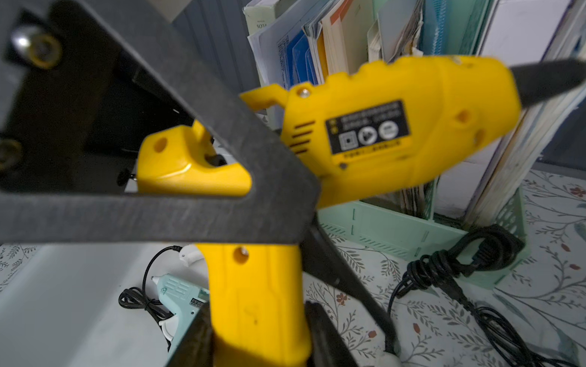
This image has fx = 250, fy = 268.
What distance separates the spot at [392, 33] from the camera? Give it in inches.
The depth is 10.2 inches.
The spot at [435, 20] nearer to the lens than the spot at [58, 292]?
yes
What's the z-distance of the spot at [157, 160] from the camera? Give it in inches.
Maybe 2.6 inches.
Straight-line distance, the spot at [358, 228] to the spot at [157, 160]? Give it in inches.
They're about 13.1 inches apart.
how far away is the spot at [343, 178] from the camera in this shot
Give it in inches.
Estimated at 2.8 inches.
What's the depth of the spot at [495, 172] in this frame? Give it in inches.
I'd estimate 12.2 inches.
Compute the depth of the spot at [358, 228] in camera coordinates. Give it in inches.
It's about 14.5 inches away.
How long would a straight line from the spot at [435, 20] to the spot at [343, 178] be? Give it in inches.
Around 11.2 inches, point to point.
